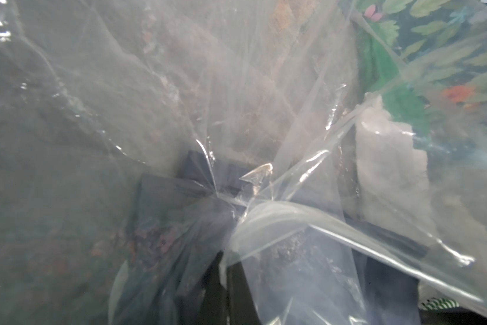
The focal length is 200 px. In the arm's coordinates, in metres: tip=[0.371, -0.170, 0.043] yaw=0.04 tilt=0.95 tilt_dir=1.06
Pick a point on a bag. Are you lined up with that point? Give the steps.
Bag: pixel (141, 79)
Spot straight below the gripper: (201, 251)
Error right in the picture ≈ -0.046 m
Error up in the picture ≈ 0.091 m
Picture right, in the arm's axes = (cos(yaw), sin(yaw)) = (cos(0.04), sin(0.04)) = (0.999, 0.040)
Picture up, in the arm's axes = (-sin(yaw), cos(yaw)) = (-0.040, 0.999)
Move = error right × picture right + error up × picture up = -0.046 × (0.999, 0.040) + 0.091 × (-0.040, 0.999) = (-0.050, 0.089) m
Goal = tip + move = (0.371, -0.170) + (-0.050, 0.089) = (0.321, -0.081) m
Distance to move = √((-0.050)² + 0.089²) = 0.102 m
Lined up (within 0.02 m)? 0.102 ≥ 0.02, so no
